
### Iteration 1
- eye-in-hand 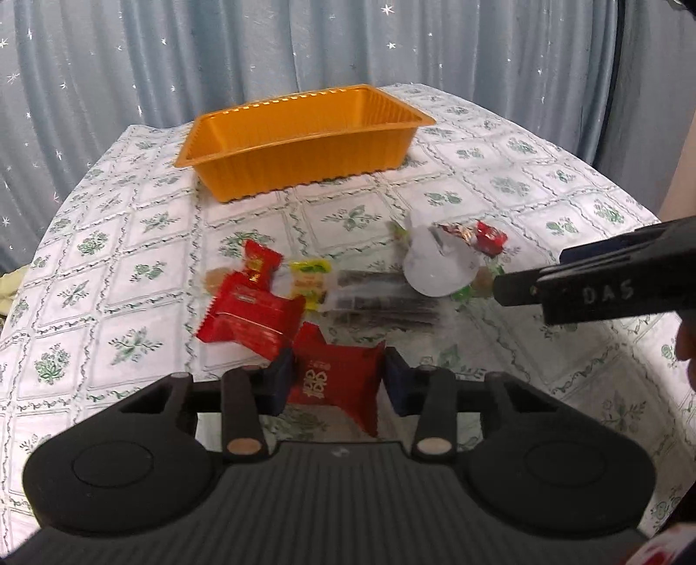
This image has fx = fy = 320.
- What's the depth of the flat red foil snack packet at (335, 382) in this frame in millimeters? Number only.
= 134
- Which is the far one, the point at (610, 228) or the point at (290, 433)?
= point at (610, 228)

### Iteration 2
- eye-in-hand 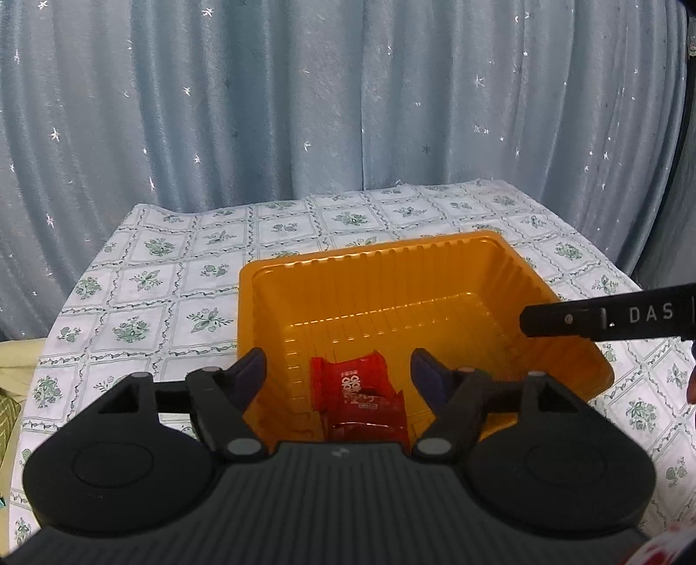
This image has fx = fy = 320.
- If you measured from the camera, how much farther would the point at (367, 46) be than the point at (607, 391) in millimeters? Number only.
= 217

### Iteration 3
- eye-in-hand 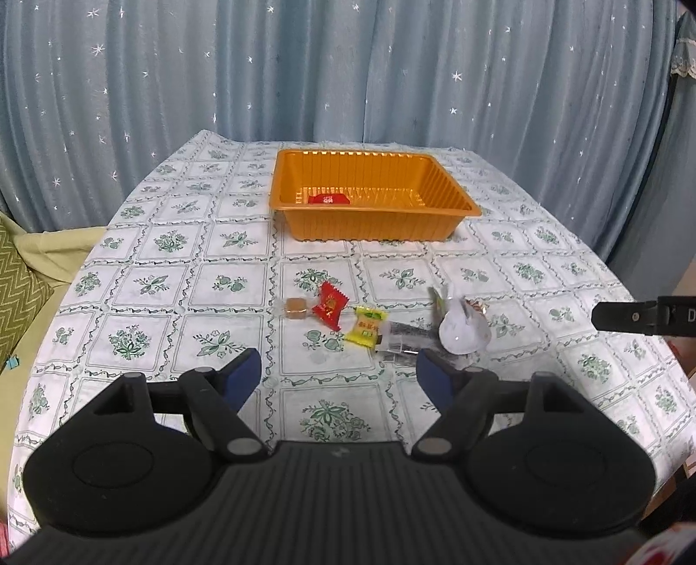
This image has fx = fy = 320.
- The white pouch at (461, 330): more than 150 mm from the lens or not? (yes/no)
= Yes

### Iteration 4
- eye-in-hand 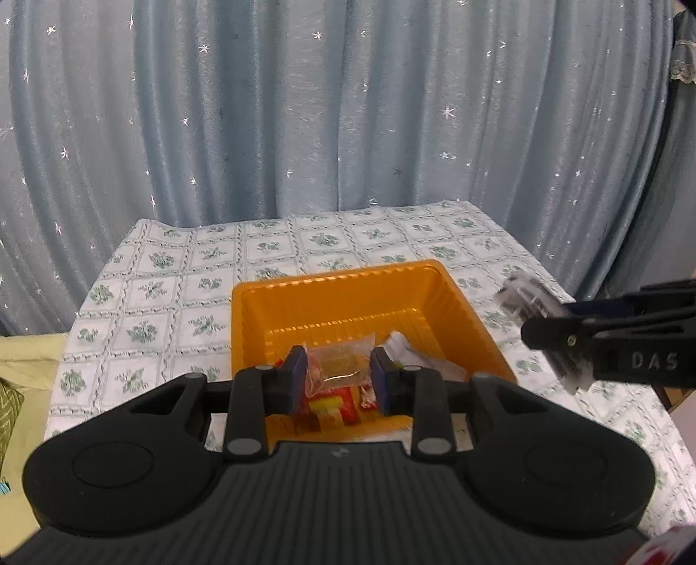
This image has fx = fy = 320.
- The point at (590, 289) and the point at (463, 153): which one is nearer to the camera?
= point at (463, 153)
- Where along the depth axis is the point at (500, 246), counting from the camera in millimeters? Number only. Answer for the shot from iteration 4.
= 583
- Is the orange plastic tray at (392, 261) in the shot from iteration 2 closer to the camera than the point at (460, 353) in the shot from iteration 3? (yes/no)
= No
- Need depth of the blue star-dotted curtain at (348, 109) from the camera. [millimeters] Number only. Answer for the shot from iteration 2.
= 506
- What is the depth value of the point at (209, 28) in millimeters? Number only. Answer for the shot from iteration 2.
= 384
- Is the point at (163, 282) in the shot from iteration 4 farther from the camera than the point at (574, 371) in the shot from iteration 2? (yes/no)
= Yes
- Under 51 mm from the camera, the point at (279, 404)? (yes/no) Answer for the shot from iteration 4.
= No
